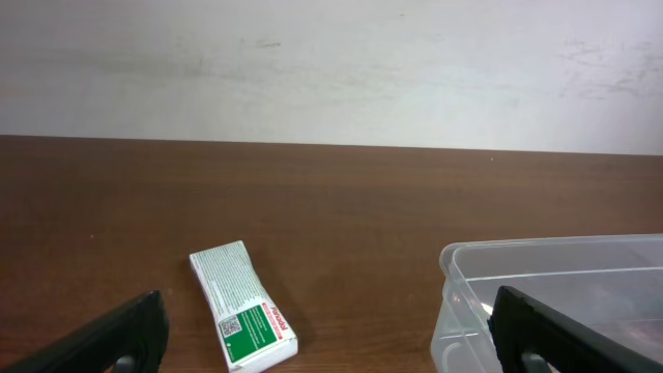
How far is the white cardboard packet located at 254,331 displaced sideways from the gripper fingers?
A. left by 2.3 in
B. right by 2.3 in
A. left by 2.3 in

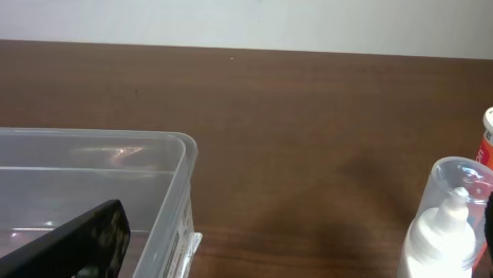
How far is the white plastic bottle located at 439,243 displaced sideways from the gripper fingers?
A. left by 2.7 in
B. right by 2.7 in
B. right by 2.7 in

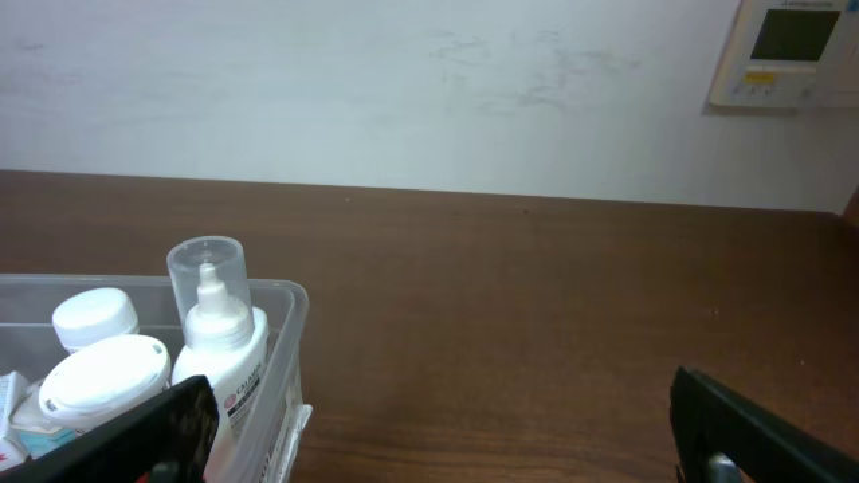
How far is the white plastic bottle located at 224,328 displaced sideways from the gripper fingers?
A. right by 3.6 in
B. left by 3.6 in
B. left by 3.6 in

